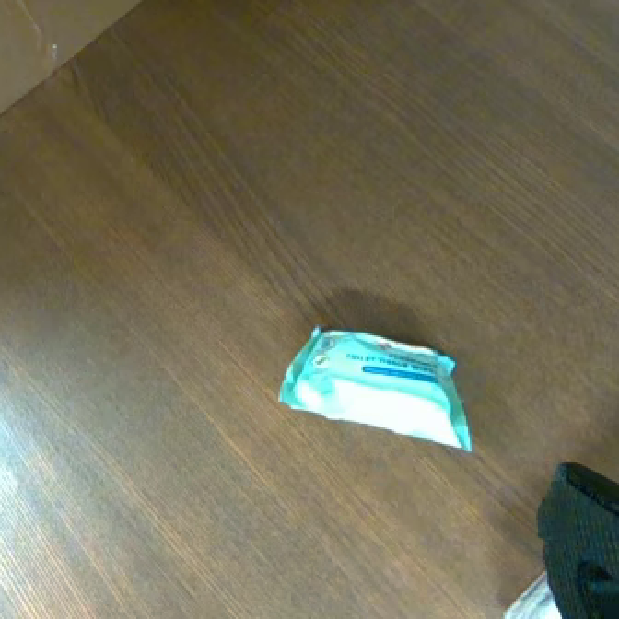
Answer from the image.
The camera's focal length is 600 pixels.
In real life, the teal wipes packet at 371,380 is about 11.3 centimeters long.
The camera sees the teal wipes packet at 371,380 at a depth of 39.1 centimeters.
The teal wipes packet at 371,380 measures 5.8 centimeters across.
